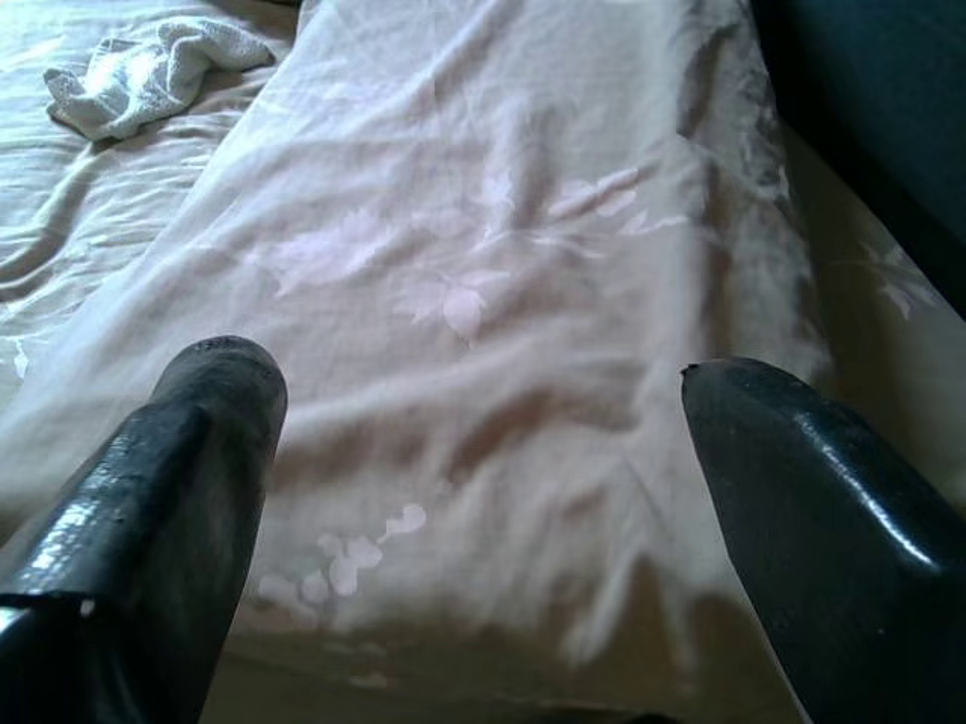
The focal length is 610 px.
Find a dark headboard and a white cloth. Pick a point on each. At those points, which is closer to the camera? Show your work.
Dark headboard: at (867, 71), depth: about 46.4 cm
White cloth: at (136, 83), depth: about 59.1 cm
Compare the depths: 46.4 < 59.1
Closer: dark headboard
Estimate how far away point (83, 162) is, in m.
0.561
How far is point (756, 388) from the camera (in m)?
0.084
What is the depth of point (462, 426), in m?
0.223
